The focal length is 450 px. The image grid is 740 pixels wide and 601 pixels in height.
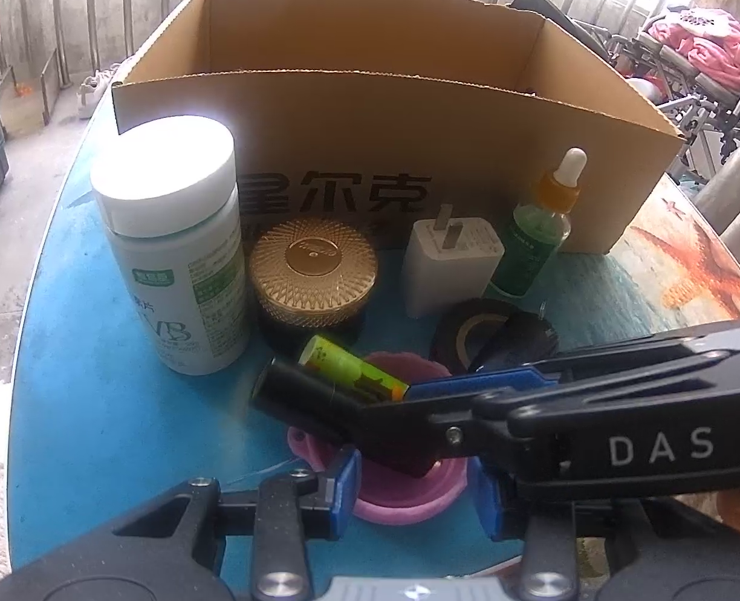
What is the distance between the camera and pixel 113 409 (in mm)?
183

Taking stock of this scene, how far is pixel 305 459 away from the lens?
0.169 meters

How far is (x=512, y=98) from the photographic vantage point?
0.189m

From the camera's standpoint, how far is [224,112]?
178 mm

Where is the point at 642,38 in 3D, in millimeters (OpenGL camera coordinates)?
(813, 856, -1047)

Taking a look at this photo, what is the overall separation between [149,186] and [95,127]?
0.295 m

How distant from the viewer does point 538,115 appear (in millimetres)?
198

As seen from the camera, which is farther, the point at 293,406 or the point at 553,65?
the point at 553,65

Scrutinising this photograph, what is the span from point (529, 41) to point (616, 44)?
3.608 ft

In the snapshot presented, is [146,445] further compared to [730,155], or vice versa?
[730,155]

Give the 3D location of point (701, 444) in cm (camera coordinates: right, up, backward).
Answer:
(5.7, -2.4, -6.0)

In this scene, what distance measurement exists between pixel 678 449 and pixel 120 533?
0.349ft

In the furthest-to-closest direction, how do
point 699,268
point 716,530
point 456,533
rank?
point 699,268 → point 456,533 → point 716,530

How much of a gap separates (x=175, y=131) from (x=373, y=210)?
12.2 cm

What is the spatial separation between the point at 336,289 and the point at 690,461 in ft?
0.488

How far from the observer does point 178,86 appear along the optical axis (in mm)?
163

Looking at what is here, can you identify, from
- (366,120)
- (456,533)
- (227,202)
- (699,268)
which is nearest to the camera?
(227,202)

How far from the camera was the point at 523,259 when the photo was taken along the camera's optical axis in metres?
0.234

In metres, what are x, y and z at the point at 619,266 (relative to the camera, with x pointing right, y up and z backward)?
(0.183, 0.029, -0.298)

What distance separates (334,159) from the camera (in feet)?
0.688

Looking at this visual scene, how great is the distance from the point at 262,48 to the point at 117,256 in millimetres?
281

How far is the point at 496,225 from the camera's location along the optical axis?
0.261 metres

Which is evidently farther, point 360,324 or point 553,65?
point 553,65
